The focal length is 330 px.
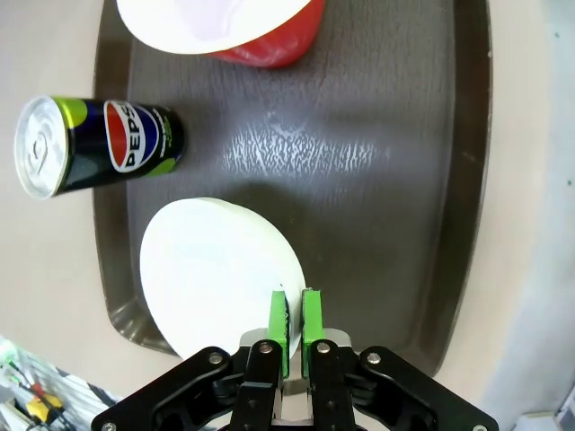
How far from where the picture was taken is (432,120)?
7.86 inches

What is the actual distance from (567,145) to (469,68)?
1243mm

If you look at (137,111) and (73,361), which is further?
(73,361)

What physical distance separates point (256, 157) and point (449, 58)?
154mm

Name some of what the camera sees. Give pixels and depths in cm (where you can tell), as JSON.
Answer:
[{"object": "white bowl", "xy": [216, 273], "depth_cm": 17.2}, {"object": "can", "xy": [94, 144], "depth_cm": 13.7}, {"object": "red cup", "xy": [269, 40]}]

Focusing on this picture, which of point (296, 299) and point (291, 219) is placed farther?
point (291, 219)

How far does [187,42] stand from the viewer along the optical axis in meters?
0.105

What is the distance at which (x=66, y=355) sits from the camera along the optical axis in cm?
33.1

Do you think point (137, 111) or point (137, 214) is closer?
point (137, 111)

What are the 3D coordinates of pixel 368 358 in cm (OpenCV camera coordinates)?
(2.6, 4.6, 10.2)

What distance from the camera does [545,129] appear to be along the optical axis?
0.611 feet

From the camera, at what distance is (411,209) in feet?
0.711

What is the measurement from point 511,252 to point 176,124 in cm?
27.0

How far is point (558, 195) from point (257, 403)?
1414mm

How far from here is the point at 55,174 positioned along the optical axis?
124 millimetres

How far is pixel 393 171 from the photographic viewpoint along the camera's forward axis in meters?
0.212

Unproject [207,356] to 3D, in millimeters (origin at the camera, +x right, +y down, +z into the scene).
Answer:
(-28, 45, 101)

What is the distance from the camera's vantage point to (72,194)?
0.868 feet
